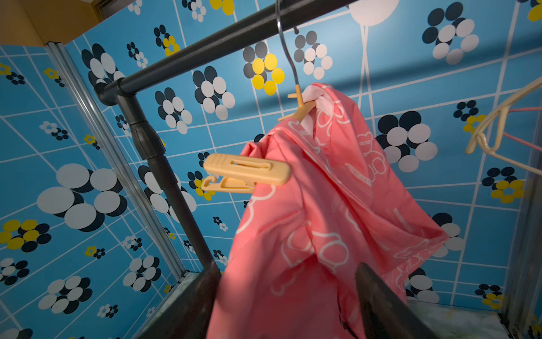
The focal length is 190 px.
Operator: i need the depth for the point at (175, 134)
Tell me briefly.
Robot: The point at (175, 134) sits about 0.631 m away.
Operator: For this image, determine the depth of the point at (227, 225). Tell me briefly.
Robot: Roughly 0.725 m.
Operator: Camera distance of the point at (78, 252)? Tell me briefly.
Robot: Looks like 0.626 m.
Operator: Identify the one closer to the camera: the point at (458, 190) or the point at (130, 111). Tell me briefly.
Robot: Going with the point at (130, 111).
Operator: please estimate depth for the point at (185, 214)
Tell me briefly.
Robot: Looks like 0.323 m.
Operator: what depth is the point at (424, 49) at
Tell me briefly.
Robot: It's 0.360 m away.
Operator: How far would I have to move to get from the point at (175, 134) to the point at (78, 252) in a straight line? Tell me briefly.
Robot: Estimated: 0.486 m.
